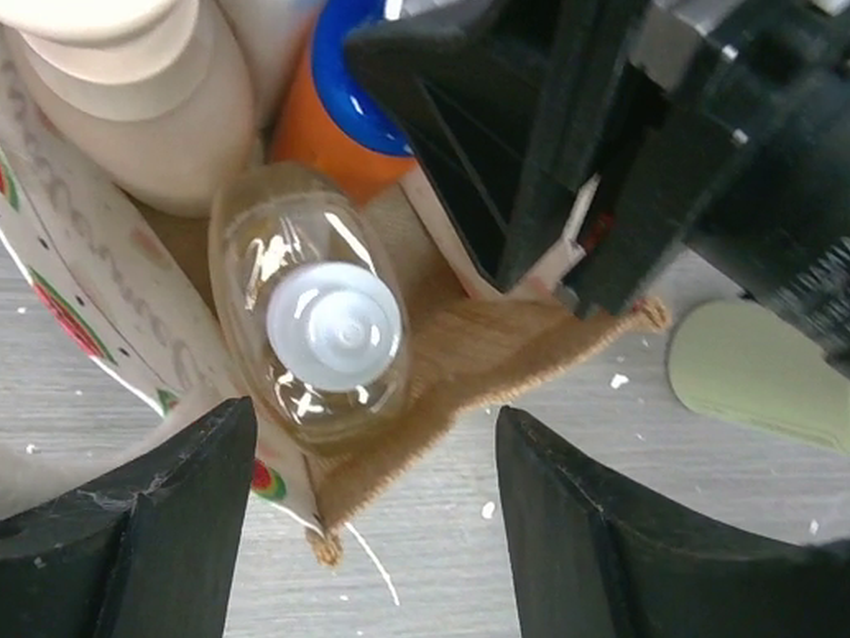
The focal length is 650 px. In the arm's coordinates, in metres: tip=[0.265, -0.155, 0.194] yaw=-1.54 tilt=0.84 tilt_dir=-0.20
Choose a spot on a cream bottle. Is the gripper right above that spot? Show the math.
Cream bottle: pixel (104, 20)
Where the gripper would land: (349, 400)
Gap right in the picture ≈ -0.053 m
Gap up in the picture ≈ 0.074 m
Picture right, in the arm's axes = (cos(yaw), sin(yaw)) = (cos(-1.54), sin(-1.54)) = (0.031, -1.000)
Picture up, in the arm's axes = (-sin(yaw), cos(yaw)) = (1.000, 0.031)
Move = gap right × picture right + gap up × picture up = -0.053 × (0.031, -1.000) + 0.074 × (1.000, 0.031) = (0.072, 0.055) m
Goal = tip + move = (0.265, -0.155) + (0.072, 0.055) = (0.337, -0.100) m
Length of the move = √(0.072² + 0.055²) = 0.091 m
Lined up (within 0.02 m)? 0.091 ≥ 0.02, so no
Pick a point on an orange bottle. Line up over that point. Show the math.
Orange bottle: pixel (334, 129)
Where the gripper would land: (349, 400)
Gap right in the picture ≈ 0.000 m
Gap up in the picture ≈ 0.078 m
Picture right, in the arm's axes = (cos(yaw), sin(yaw)) = (cos(-1.54), sin(-1.54)) = (0.031, -1.000)
Picture up, in the arm's axes = (-sin(yaw), cos(yaw)) = (1.000, 0.031)
Move = gap right × picture right + gap up × picture up = 0.000 × (0.031, -1.000) + 0.078 × (1.000, 0.031) = (0.078, 0.002) m
Goal = tip + move = (0.265, -0.155) + (0.078, 0.002) = (0.343, -0.153) m
Length of the move = √(0.078² + 0.002²) = 0.078 m
Lined up to begin with (within 0.02 m)? 0.078 ≥ 0.02, so no
